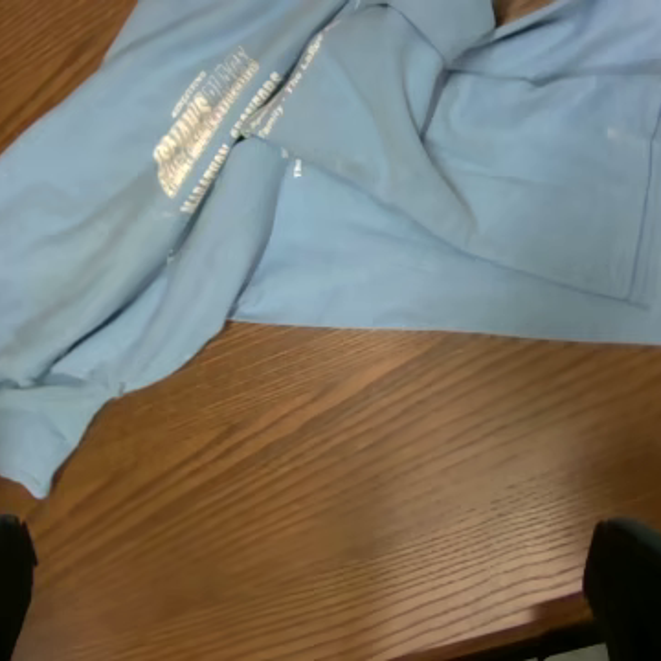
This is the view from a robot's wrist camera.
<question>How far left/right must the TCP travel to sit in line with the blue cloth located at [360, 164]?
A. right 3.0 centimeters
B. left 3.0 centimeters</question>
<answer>A</answer>
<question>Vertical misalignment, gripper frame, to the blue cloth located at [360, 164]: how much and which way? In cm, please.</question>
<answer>up 1.1 centimeters</answer>
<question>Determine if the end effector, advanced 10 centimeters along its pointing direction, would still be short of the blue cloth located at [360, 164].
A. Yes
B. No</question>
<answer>A</answer>
